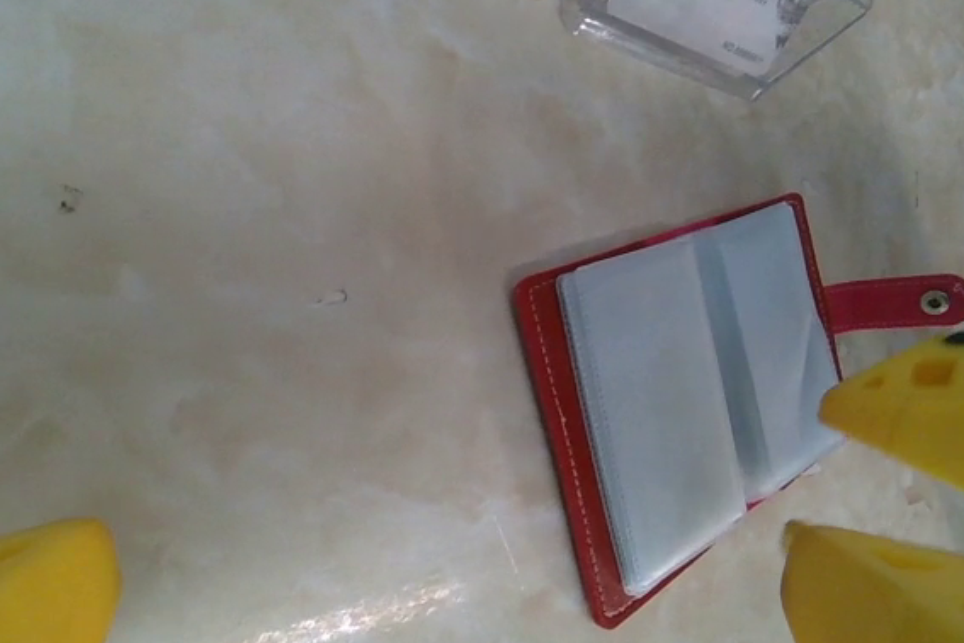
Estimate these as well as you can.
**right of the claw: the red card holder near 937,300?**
yes

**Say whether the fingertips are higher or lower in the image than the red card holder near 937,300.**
The fingertips are lower in the image.

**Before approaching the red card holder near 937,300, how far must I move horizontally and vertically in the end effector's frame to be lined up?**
Shift 18.7 centimetres to the right and 3.4 centimetres down.

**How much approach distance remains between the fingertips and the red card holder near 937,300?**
The red card holder near 937,300 is 16.2 centimetres ahead.

